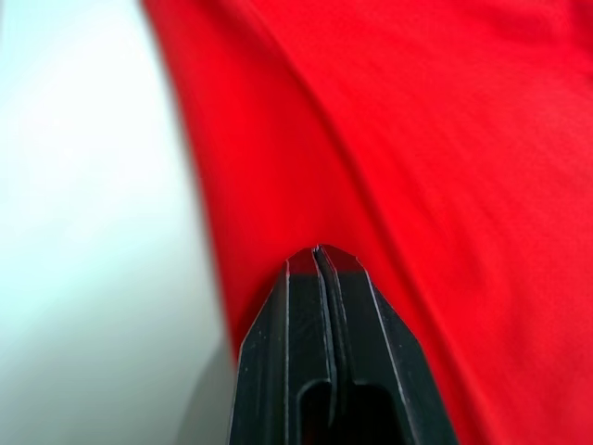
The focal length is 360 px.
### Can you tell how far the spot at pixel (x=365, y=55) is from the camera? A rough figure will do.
About 141 mm.

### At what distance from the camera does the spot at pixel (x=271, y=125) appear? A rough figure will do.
About 119 mm.

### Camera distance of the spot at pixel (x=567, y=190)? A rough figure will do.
About 124 mm.

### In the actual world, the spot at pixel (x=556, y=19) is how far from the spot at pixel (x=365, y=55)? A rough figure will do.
About 110 mm.

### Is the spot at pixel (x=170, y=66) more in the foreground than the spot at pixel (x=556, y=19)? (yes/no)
Yes.

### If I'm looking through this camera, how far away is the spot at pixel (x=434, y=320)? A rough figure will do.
About 90 mm.

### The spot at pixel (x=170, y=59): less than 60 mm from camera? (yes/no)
No.

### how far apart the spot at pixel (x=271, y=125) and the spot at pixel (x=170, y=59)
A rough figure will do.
About 48 mm.

